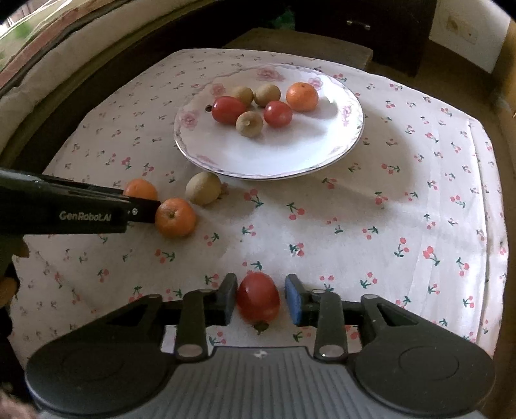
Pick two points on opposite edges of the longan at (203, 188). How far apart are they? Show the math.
Physical span ≈ 2.8 cm
Endpoints: (191, 178), (216, 199)
Span in the image = √((216 − 191)² + (199 − 178)²) = 33 px
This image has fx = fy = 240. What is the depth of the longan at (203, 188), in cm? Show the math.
Depth = focal length × physical span / span in the image = 240 × 2.8 / 33 = 20.4 cm
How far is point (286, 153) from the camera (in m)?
0.216
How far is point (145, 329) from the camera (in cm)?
6.3
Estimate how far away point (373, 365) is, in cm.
4.7
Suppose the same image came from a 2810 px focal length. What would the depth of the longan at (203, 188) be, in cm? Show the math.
Depth = focal length × physical span / span in the image = 2810 × 2.8 / 33 = 238.4 cm
